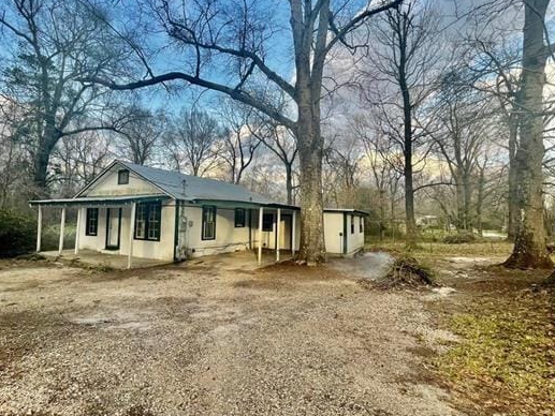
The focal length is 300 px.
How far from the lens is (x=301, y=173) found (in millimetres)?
10337

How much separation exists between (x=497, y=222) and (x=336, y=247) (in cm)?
2271

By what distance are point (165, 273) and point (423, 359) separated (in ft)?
22.9

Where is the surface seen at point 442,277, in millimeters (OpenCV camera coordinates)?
(4532, 1891, 8945)

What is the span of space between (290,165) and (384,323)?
70.4 feet

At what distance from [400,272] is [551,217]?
1863 centimetres

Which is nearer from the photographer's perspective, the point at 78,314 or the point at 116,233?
the point at 78,314

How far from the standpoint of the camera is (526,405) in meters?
2.85

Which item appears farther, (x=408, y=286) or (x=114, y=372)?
(x=408, y=286)

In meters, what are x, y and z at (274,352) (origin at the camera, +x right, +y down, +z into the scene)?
(-0.06, 1.73, 3.74)

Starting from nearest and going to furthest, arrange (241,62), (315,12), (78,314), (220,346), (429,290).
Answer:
1. (220,346)
2. (78,314)
3. (429,290)
4. (315,12)
5. (241,62)

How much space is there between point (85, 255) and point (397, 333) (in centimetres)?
1116

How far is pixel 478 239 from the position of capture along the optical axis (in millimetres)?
21192

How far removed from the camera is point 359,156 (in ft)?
90.6

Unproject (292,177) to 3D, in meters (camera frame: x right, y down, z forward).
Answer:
(1.22, -2.79, 27.02)

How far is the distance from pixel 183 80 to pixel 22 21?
8.18 metres

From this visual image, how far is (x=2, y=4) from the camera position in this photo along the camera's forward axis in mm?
4004

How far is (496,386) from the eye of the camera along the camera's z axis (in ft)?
10.4

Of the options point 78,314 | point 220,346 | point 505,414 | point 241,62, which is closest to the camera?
point 505,414

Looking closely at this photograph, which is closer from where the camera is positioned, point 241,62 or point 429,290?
point 429,290

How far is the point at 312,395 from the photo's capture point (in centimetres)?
286

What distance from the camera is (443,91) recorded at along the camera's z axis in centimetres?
526

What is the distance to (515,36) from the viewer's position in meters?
5.92
